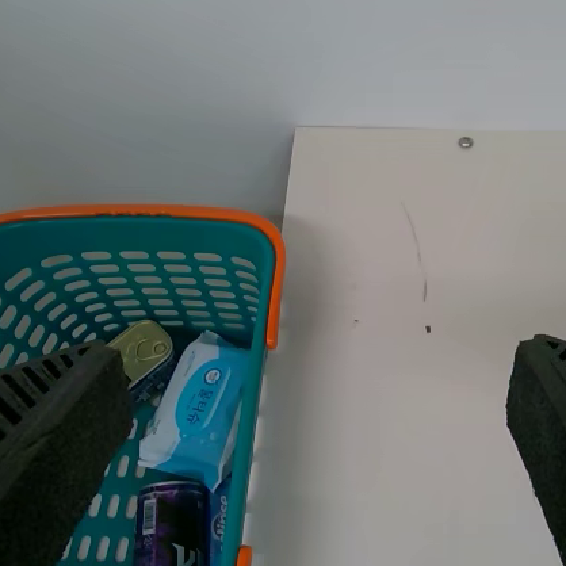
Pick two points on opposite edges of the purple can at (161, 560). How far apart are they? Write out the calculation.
Real span ≈ 5.9 cm
Edges: (133, 560), (207, 560)
Apparent span = 207 − 133 = 74 px
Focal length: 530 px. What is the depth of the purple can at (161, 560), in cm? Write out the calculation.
Distance from the camera = focal length × real span ÷ apparent span = 530 × 5.9 ÷ 74 = 42.3 cm
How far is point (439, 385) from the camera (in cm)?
40.3
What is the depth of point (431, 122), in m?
0.53
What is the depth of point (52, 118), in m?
0.54
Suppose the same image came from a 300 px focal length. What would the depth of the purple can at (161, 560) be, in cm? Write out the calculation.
Distance from the camera = focal length × real span ÷ apparent span = 300 × 5.9 ÷ 74 = 23.9 cm
